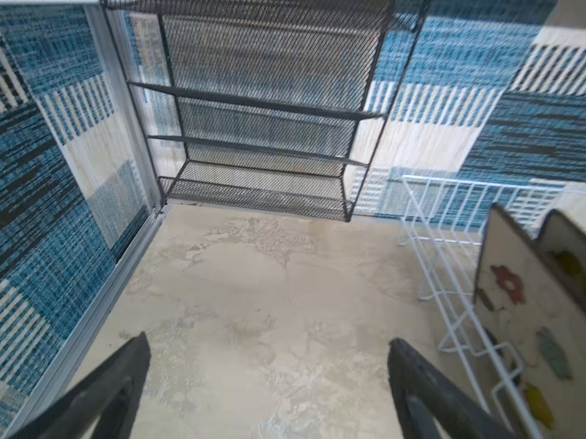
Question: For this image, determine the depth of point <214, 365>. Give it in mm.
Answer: About 305 mm.

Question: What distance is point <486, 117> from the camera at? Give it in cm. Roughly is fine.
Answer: About 47 cm.

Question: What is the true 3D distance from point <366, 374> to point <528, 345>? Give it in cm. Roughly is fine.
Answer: About 16 cm.

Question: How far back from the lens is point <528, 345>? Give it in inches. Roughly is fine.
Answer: About 10 in.

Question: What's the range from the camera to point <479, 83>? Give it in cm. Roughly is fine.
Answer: About 43 cm.

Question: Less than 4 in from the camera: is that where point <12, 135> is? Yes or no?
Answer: No.

